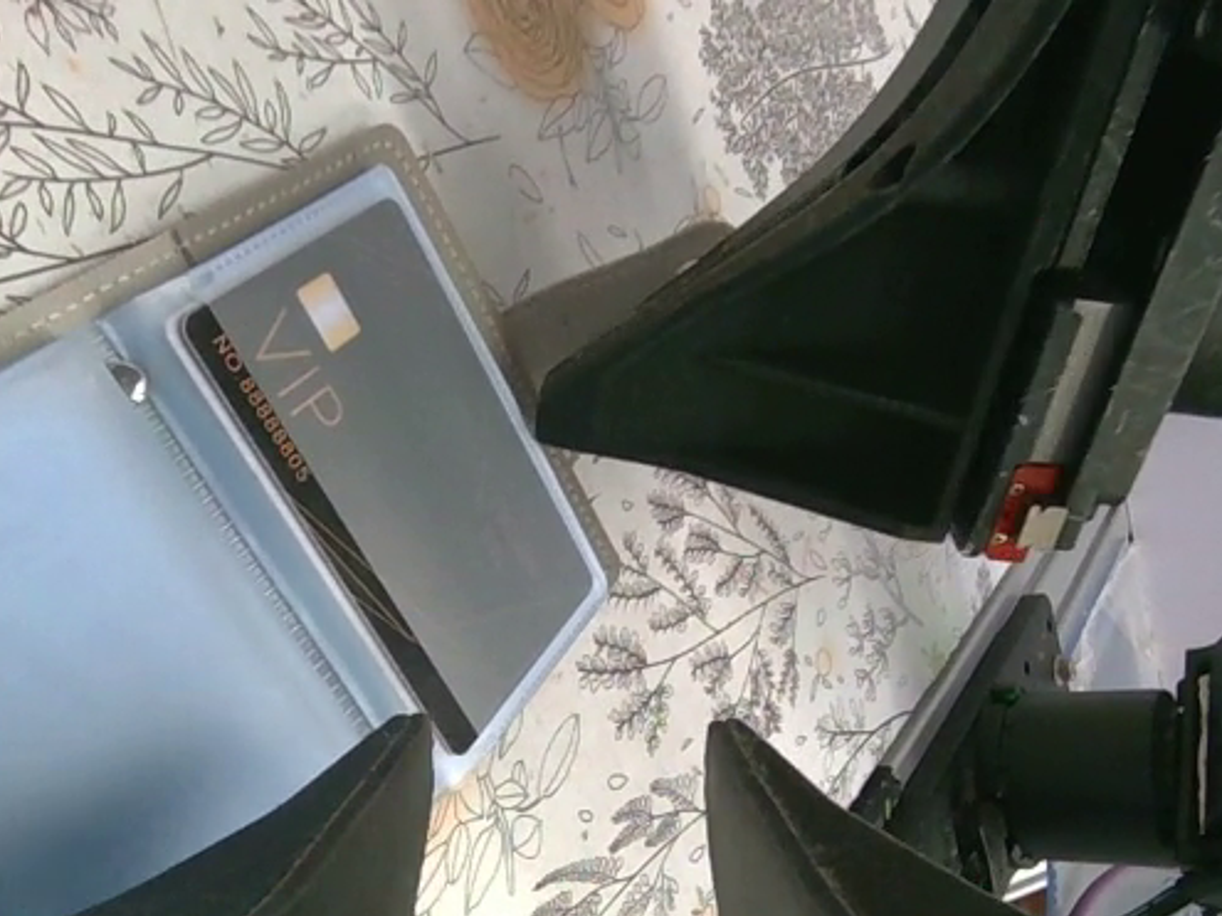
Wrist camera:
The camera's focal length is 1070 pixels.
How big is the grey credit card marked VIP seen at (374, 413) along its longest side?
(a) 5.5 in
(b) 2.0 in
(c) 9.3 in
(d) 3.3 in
d

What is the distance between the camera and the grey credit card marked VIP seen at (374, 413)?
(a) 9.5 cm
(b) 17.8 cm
b

